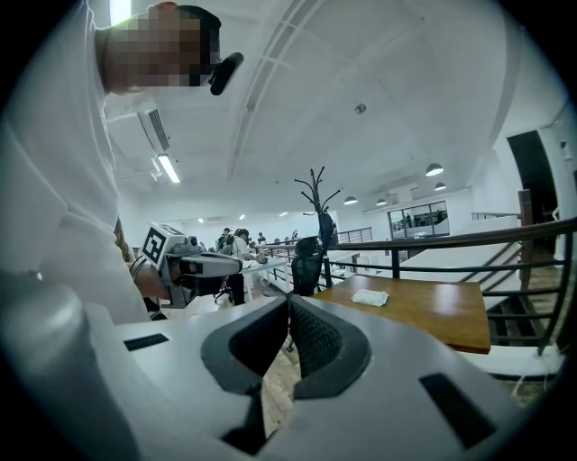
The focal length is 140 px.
### The white pack at (370, 298) is it farther from camera than point (269, 143)?
No.

### The white pack at (370, 298) from the black office chair at (306, 262), distance? (in m)
Around 0.63 m.

### how far away is the black office chair at (306, 262) from the camera in this shot
(in m)
Around 1.21 m.

### Point (269, 143) from point (258, 207), distance? (in m)
Around 2.19 m.

